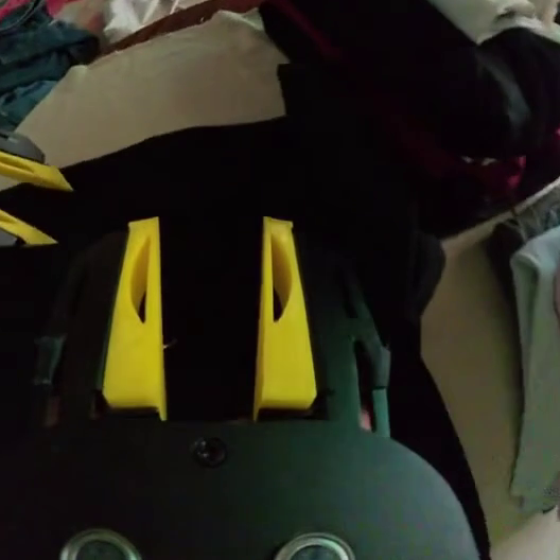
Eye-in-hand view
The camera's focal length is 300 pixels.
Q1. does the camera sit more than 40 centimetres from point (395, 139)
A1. no

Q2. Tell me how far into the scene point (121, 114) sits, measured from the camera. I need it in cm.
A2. I'd estimate 35.7 centimetres.

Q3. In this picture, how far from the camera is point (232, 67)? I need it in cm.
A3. Around 37.9 centimetres.

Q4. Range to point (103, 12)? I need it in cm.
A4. The depth is 47.5 centimetres.

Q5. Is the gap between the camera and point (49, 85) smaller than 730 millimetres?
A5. yes

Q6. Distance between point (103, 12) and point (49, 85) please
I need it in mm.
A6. That's roughly 322 millimetres.

